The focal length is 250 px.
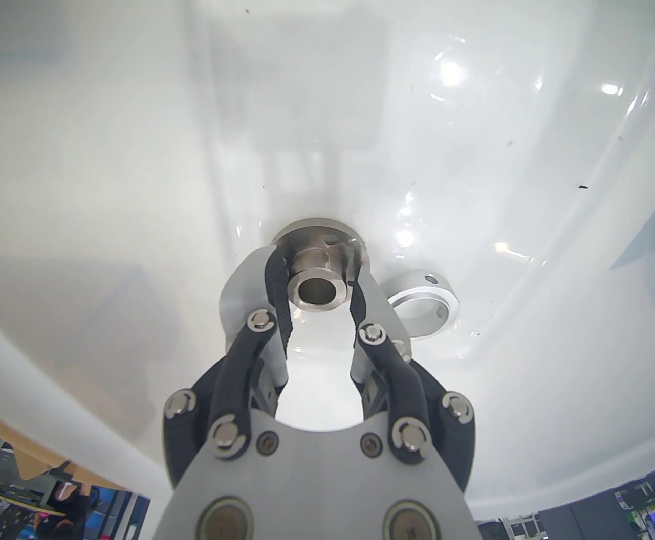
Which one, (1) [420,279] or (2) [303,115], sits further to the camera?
(1) [420,279]

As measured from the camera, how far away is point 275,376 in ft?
0.300

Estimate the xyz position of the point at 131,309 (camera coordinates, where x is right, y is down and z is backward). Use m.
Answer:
(-0.131, 0.025, -0.165)

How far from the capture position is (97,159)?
0.105 meters

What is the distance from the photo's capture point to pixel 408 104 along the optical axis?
92 mm

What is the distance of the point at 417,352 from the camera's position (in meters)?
0.191

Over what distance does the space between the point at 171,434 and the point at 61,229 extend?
0.142m

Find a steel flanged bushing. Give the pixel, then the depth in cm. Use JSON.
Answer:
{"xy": [317, 291], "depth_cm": 12.5}

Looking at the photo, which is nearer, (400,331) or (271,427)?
(271,427)

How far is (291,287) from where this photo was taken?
0.399 ft

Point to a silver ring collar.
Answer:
(423,306)

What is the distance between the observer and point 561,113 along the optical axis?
0.090m

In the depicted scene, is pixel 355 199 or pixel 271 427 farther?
pixel 355 199

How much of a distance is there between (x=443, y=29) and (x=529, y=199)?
8.4 cm

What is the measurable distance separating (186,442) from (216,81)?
0.393 feet

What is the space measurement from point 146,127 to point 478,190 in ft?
0.488

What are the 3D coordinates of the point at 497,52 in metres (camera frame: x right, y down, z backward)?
(0.064, -0.080, -0.080)

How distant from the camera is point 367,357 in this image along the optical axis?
83mm

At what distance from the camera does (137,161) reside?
106 millimetres
